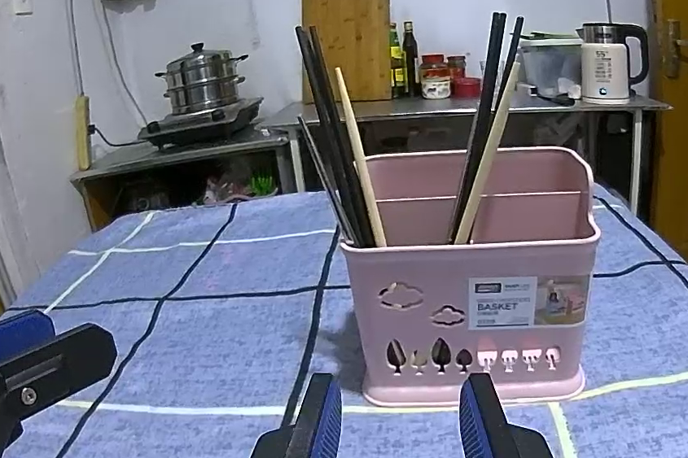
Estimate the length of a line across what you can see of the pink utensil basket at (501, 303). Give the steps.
True size ~ 13.7 cm
Edges: (350, 282), (592, 272)
Apparent size = sqrt((592 - 350)**2 + (282 - 272)**2) = 242 px
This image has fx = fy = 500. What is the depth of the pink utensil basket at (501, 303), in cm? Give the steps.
Depth = focal length * true size / apparent size = 500 * 13.7 / 242 = 28.3 cm
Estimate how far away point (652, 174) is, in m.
1.47
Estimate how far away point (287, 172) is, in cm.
137.8
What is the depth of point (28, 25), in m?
1.05
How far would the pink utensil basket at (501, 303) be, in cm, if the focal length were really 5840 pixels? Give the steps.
Depth = focal length * true size / apparent size = 5840 * 13.7 / 242 = 330.6 cm
